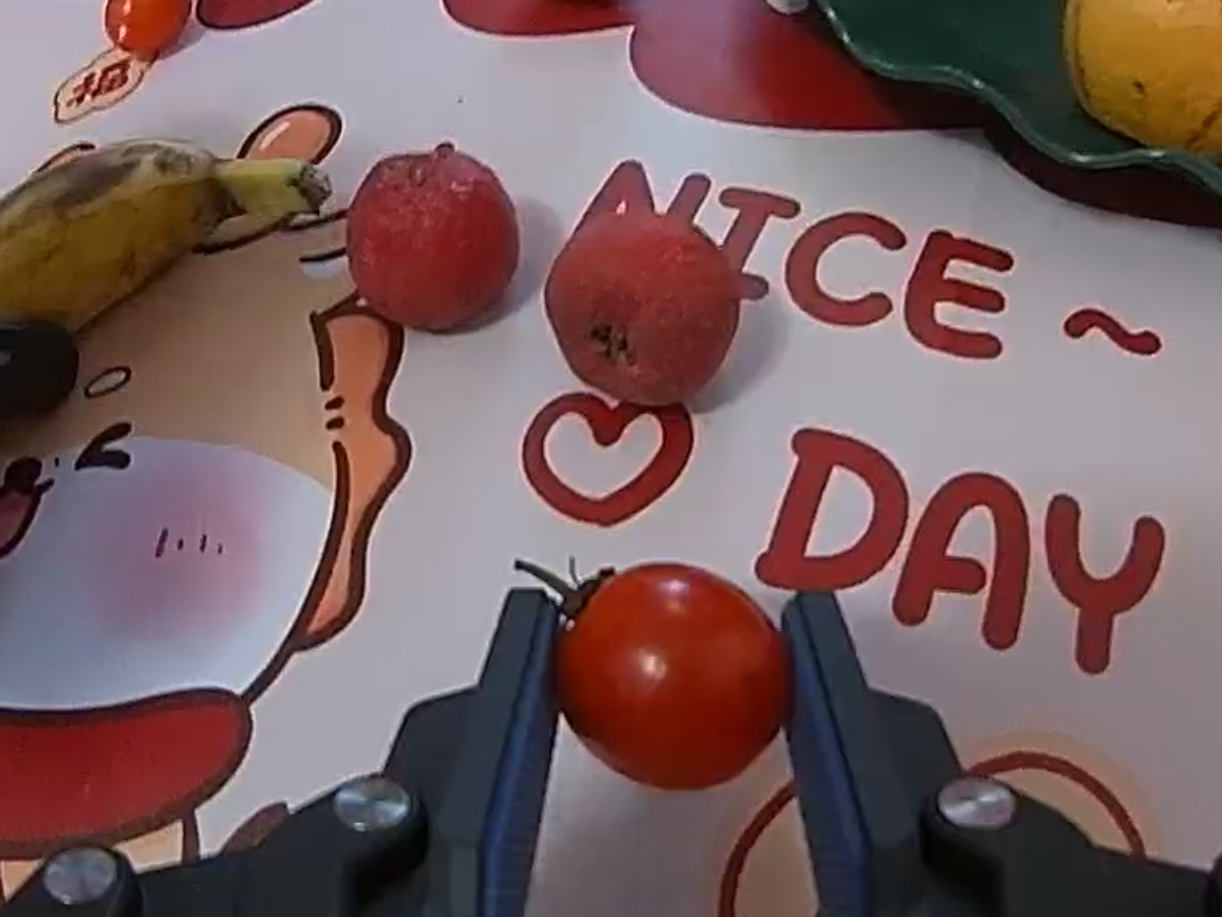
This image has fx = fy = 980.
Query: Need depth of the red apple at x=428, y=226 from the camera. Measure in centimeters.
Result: ~17.5 centimeters.
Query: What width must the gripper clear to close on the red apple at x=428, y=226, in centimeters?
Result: ~3.3 centimeters.
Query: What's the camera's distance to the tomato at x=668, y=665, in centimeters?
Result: ~10.5 centimeters.
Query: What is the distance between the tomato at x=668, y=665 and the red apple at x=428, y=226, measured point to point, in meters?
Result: ~0.101 meters.
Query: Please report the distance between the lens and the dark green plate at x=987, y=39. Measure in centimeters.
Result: ~23.4 centimeters.
